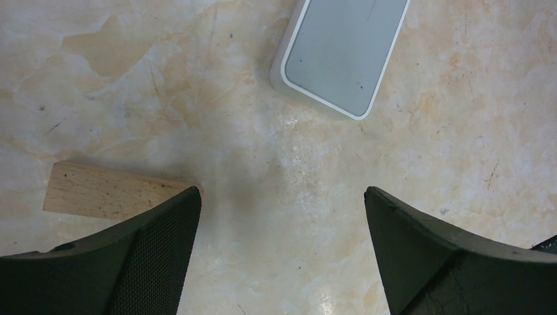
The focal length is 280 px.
Straight-line range from the fingertips to the wooden block: 97mm.
